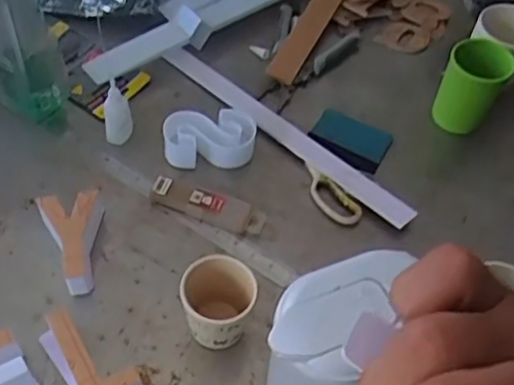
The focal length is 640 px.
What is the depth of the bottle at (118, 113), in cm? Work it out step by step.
Edge pixels: (113, 79), (119, 146)
Actual size ≈ 8.4 cm
Apparent size = sqrt((119 - 113)^2 + (146 - 79)^2) = 67 px
Depth = focal length * actual size / apparent size = 640 * 8.4 / 67 = 80.2 cm
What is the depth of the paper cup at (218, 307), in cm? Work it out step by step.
Edge pixels: (218, 254), (218, 350)
Actual size ≈ 9.9 cm
Apparent size = 350 - 254 = 96 px
Depth = focal length * actual size / apparent size = 640 * 9.9 / 96 = 66.0 cm
